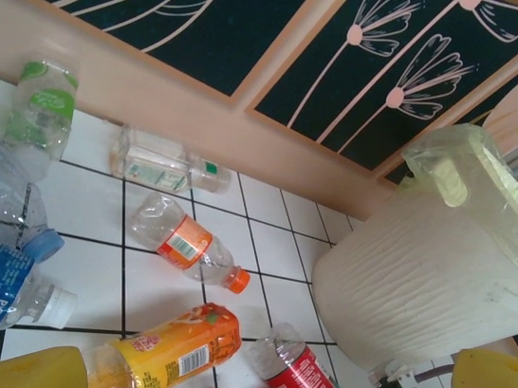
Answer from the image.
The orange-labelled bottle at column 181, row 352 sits 25.4 cm from the gripper's fingertips.
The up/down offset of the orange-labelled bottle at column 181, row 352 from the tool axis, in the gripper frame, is 16.8 cm down.
